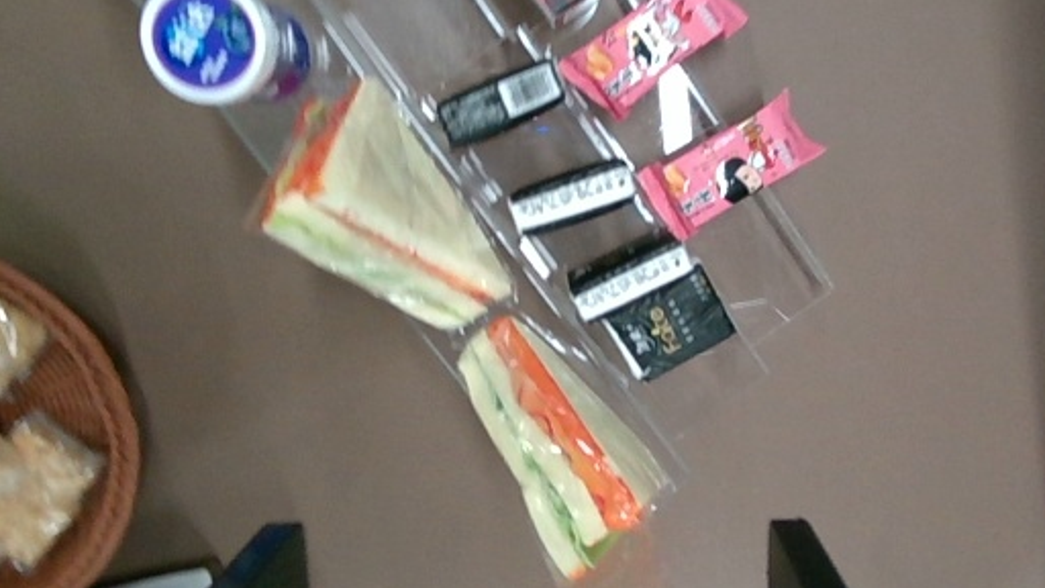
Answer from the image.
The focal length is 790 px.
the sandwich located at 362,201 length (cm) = 13
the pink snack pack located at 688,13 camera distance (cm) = 52
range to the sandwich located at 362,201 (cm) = 35
